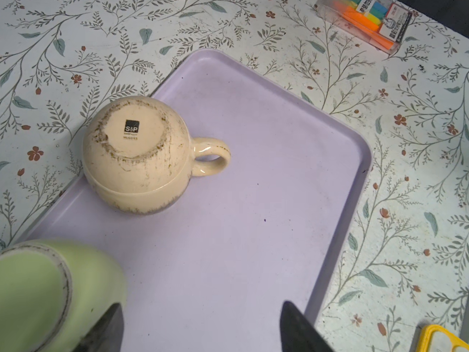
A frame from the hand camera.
**A robot computes the horizontal offset from the green mug at pixel (38, 295) to the beige mug at pixel (141, 151) in image pixels, with x increasing rightward. Is that offset negative or positive?
A. positive
B. negative**
A. positive

**If x increases rightward in the image, is the image x of the beige mug at pixel (141, 151) minus the image x of the green mug at pixel (38, 295) positive or negative?
A. positive
B. negative**
A. positive

